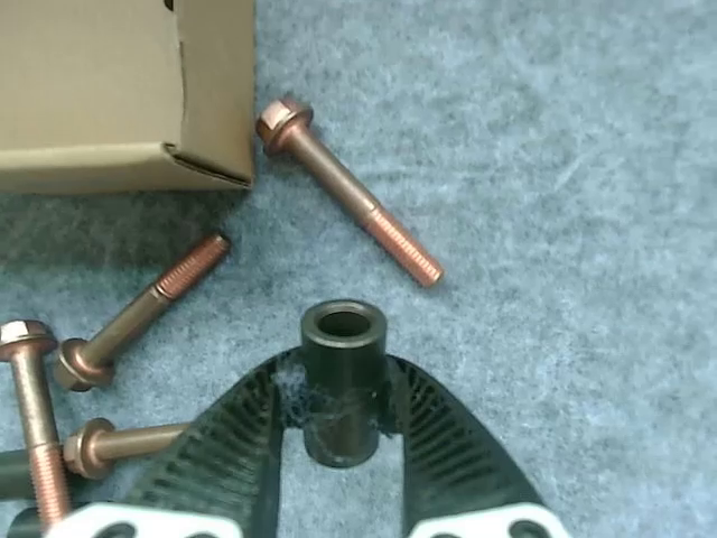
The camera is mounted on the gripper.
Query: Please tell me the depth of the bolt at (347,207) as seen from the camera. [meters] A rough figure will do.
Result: 0.16
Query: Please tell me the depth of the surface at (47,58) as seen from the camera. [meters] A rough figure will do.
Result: 0.18
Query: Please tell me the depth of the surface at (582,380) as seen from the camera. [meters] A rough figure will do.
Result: 0.15
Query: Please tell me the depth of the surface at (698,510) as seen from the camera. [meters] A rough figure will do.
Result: 0.15
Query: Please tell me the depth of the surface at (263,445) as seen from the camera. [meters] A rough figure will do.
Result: 0.09
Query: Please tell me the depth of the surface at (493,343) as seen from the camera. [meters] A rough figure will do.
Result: 0.16
